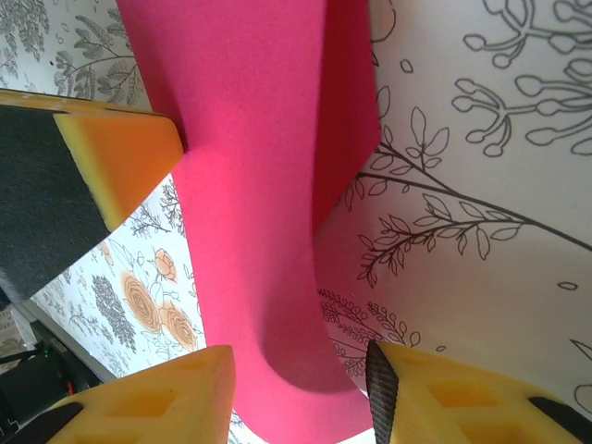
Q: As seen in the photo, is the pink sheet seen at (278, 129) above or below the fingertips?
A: Above.
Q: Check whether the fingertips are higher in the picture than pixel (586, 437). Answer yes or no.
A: Yes.
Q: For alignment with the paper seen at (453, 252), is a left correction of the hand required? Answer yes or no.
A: No.
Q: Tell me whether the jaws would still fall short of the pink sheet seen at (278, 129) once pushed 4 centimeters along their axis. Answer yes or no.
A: No.
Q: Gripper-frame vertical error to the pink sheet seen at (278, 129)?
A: 5.3 centimeters up.
